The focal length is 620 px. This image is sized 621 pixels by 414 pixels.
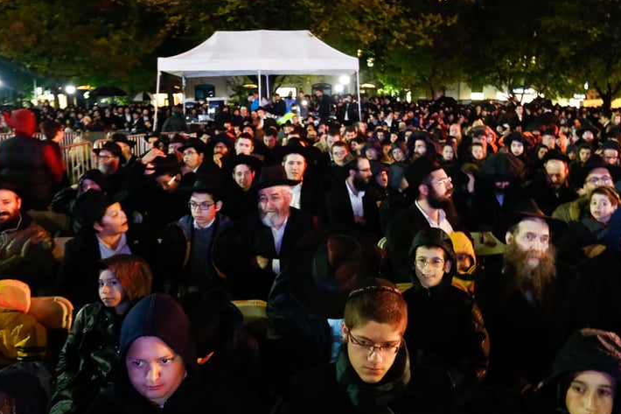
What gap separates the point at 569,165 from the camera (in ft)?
28.6

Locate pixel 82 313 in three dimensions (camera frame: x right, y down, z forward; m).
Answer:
(-1.34, 0.63, 3.84)

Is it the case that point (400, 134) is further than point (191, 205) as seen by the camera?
Yes

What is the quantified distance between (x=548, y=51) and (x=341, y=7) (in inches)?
709

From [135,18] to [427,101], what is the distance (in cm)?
2105

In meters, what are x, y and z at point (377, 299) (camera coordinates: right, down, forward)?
(0.28, 0.39, 2.61)

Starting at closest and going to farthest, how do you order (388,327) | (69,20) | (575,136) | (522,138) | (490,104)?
(388,327)
(522,138)
(575,136)
(69,20)
(490,104)

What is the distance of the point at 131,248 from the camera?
5.51m

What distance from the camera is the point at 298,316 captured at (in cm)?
388

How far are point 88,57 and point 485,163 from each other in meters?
25.9

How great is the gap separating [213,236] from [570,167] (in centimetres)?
561

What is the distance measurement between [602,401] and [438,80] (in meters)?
48.7

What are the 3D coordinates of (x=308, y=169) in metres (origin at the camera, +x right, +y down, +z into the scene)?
(-0.02, -0.54, 9.05)

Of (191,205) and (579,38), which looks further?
(579,38)

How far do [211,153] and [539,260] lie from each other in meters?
7.14

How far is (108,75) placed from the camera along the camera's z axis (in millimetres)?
32695

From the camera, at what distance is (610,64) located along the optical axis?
32.0m

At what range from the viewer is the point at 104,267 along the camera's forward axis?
3.80m

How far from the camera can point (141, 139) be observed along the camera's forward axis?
55.3 ft

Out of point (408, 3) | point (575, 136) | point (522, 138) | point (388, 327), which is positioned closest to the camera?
point (388, 327)

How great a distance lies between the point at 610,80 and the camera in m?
34.2

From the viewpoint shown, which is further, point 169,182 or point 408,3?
point 408,3

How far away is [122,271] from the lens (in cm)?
375
